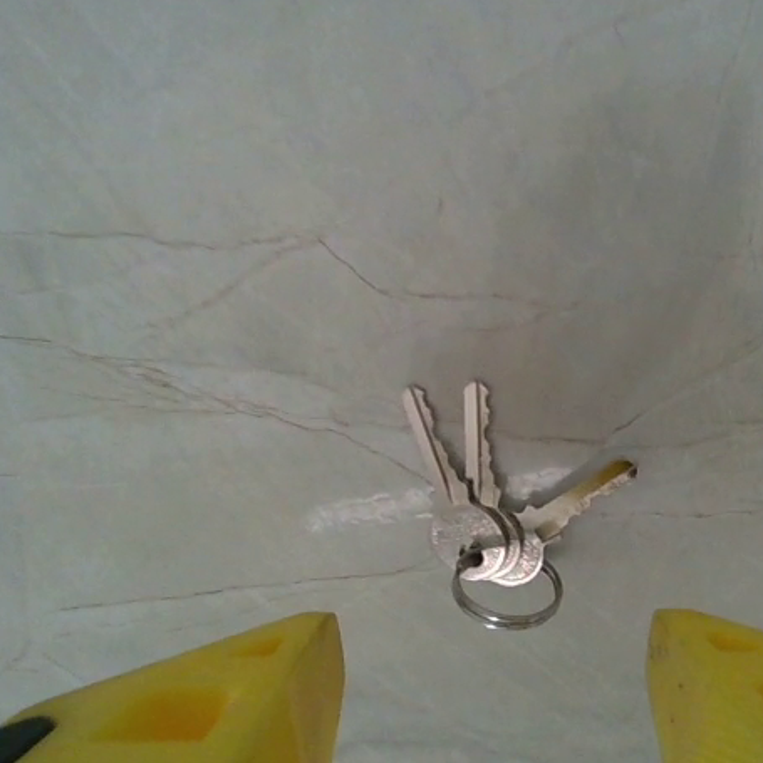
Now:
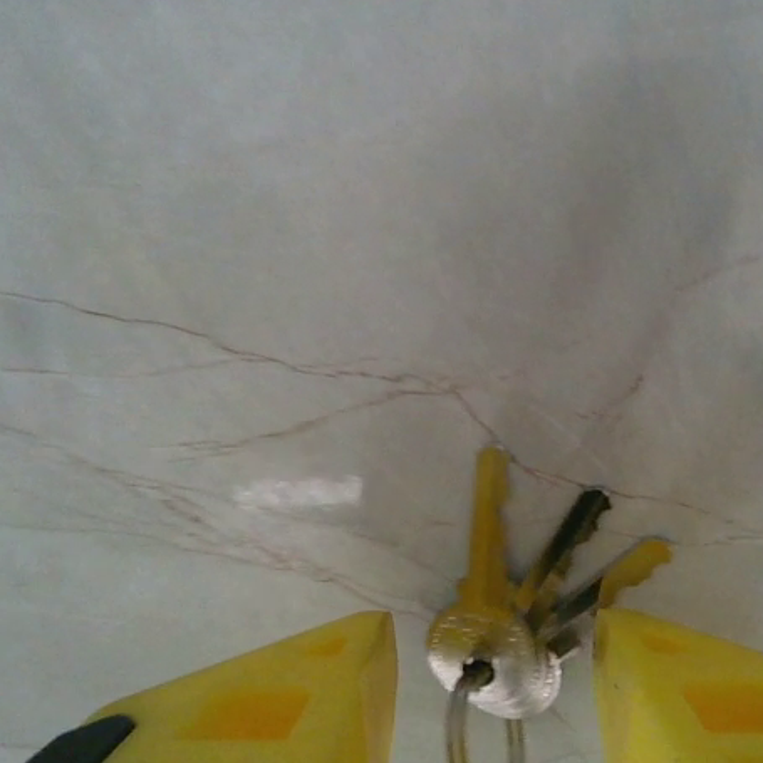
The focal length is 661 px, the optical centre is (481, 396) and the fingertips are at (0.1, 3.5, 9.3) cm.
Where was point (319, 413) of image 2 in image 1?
[232, 279]
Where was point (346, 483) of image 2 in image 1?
[261, 332]
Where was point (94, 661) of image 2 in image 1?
[116, 520]
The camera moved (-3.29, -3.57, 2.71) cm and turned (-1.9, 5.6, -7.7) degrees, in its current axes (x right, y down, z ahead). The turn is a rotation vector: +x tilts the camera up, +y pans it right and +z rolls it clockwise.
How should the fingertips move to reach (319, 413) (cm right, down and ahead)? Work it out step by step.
In image 1: (232, 279)
Lens distortion: small
With the camera's turn undone = (232, 279) rotated by (1.9, -5.6, 7.7) degrees = (174, 212)
Disparity in y = 212 - 413 = -201 px
Pixels from centre = 212 - 396 = -184 px
Depth = (focal length * move down - pixels from centre * move ahead) / disparity = (661 * (-3.57) - (-184) * 2.71) / (-201) = (-2359.77 - (-498.64)) / (-201) = -1861.13 / (-201) = 9.3 cm
Right of the camera = (x - centre x) * depth / focal length = (319 - 481) * 9.3 / 661 = -2.3 cm
Down from the camera = (y - centre y) * depth / focal length = (413 - 396) * 9.3 / 661 = 0.2 cm
Offset = (right, down, depth) - fingertips = (-2.3, 0.2, 9.3) - (0.1, 3.5, 9.3) = (-2.4, -3.3, 0.0) cm
Between the fingers? no
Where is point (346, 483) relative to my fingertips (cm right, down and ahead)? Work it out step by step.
In image 1: (261, 332)
Lens distortion: small
With the camera's turn undone = (261, 332) rotated by (1.9, -5.6, 7.7) degrees = (198, 272)
Disparity in y = 272 - 483 = -211 px
Pixels from centre = 272 - 396 = -124 px
Depth = (focal length * move down - pixels from centre * move ahead) / disparity = (661 * (-3.57) - (-124) * 2.71) / (-211) = (-2359.77 - (-336.04)) / (-211) = -2023.73 / (-211) = 9.6 cm
Right of the camera = (x - centre x) * depth / focal length = (346 - 481) * 9.6 / 661 = -2.0 cm
Down from the camera = (y - centre y) * depth / focal length = (483 - 396) * 9.6 / 661 = 1.3 cm
Offset = (right, down, depth) - fingertips = (-2.0, 1.3, 9.6) - (0.1, 3.5, 9.3) = (-2.1, -2.2, 0.3) cm
Between the fingers? no
